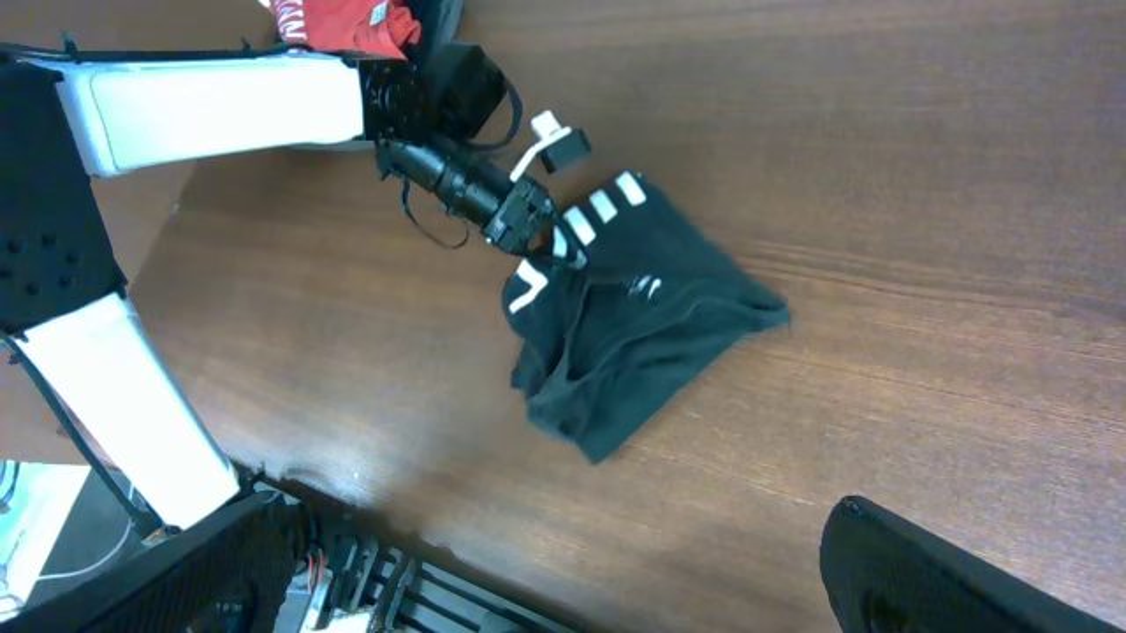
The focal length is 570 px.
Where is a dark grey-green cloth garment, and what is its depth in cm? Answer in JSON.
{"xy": [627, 322], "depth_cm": 50.9}
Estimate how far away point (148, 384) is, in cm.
37.5
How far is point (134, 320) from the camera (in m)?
0.357
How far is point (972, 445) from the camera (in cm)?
40.0
